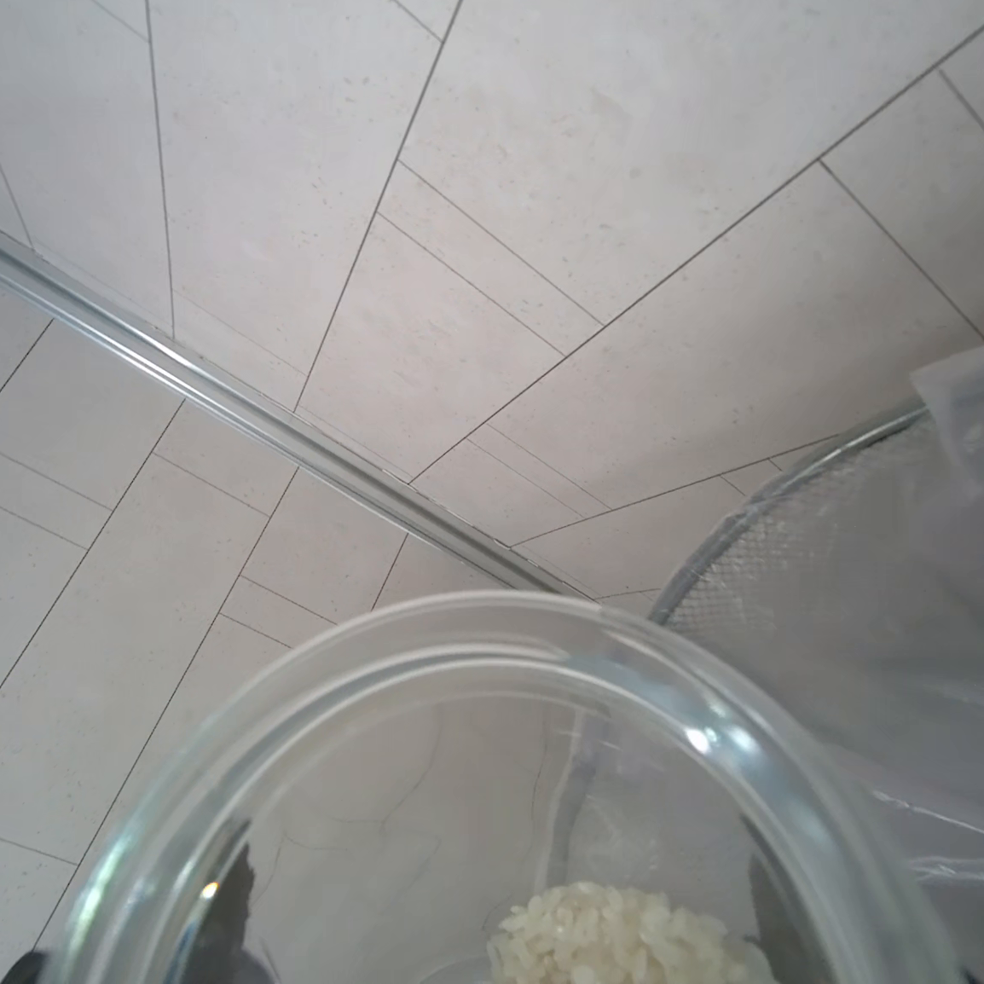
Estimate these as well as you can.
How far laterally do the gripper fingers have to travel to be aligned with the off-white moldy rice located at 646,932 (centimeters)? Right by 1.8 centimeters.
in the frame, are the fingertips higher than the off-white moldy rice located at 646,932 Yes.
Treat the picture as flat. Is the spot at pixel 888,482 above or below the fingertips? Above.
